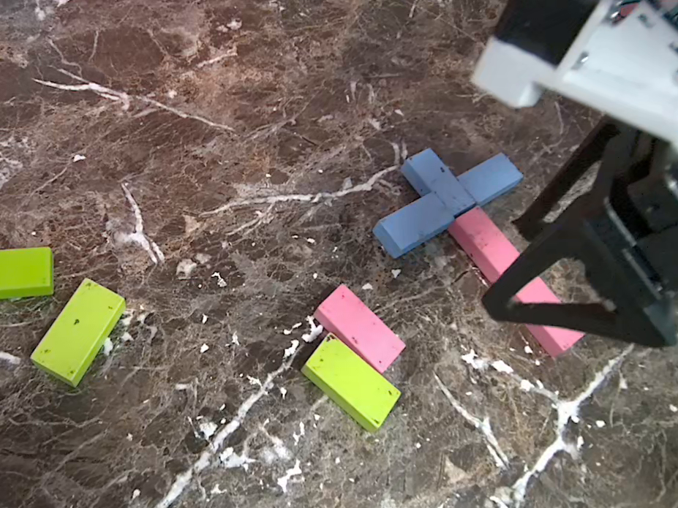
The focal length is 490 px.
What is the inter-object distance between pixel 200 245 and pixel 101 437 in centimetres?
14.5

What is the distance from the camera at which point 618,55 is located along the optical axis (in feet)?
0.765

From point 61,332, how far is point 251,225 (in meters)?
0.158

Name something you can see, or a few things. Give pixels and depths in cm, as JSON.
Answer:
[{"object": "blue cross", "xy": [448, 198], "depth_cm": 43.4}]

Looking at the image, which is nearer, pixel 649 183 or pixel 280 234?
pixel 649 183

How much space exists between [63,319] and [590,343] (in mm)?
393

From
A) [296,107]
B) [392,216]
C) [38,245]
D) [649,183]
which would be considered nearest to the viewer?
[649,183]

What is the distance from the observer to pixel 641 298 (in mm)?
230

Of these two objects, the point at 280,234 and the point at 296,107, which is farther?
the point at 296,107

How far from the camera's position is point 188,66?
0.440 metres

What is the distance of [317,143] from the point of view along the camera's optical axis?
44.1 centimetres

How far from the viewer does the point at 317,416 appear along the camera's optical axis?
323 mm

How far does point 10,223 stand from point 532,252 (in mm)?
329

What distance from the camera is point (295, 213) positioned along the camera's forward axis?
39.7cm

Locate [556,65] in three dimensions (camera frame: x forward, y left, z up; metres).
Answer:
(0.230, -0.087, 0.072)

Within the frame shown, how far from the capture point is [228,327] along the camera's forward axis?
333 mm

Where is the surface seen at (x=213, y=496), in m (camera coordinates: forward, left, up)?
(0.278, 0.076, -0.137)

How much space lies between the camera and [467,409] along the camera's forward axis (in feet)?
1.184
